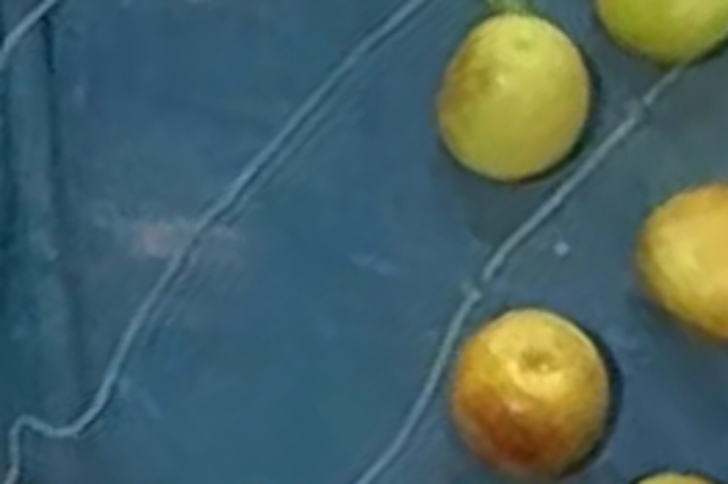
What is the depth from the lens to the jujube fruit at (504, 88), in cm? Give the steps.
Edges: (512, 12), (512, 183)
Actual size parallel to the image plane: about 4.2 cm
Size in pixels = 183 - 12 = 171 px
Focal length: about 1870 px
Depth = focal length * actual size / size in pixels = 1870 * 4.2 / 171 = 45.9 cm
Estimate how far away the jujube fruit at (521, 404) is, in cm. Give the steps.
Edges: (531, 307), (531, 478)
Actual size parallel to the image plane: about 3.8 cm
Size in pixels = 478 - 307 = 171 px
Depth = focal length * actual size / size in pixels = 1870 * 3.8 / 171 = 41.6 cm
